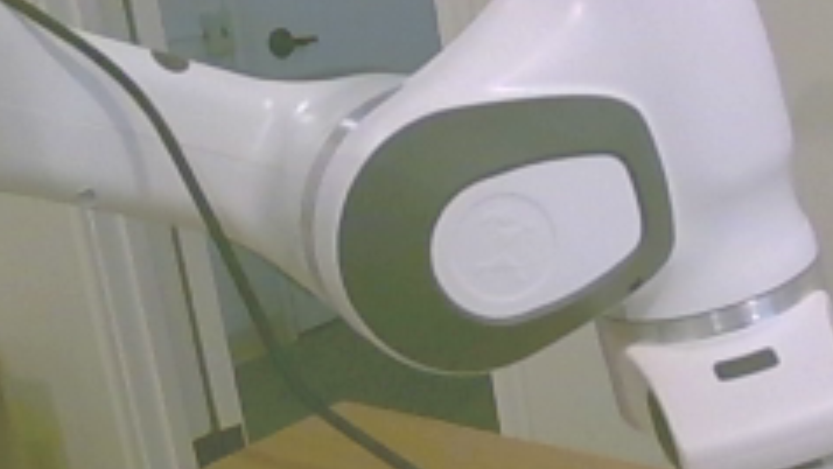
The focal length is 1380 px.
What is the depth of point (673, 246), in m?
0.458
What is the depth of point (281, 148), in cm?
51.5
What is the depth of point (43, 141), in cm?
47.6
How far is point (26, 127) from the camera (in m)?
0.470
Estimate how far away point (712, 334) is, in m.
0.473
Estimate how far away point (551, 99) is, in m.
0.434
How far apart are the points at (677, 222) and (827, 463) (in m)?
0.093
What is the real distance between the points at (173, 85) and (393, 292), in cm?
13.8
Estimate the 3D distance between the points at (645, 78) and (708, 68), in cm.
2.2
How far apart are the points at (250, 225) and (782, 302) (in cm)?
20.2
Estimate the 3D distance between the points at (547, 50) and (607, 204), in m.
0.054
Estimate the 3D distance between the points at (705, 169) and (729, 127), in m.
0.016
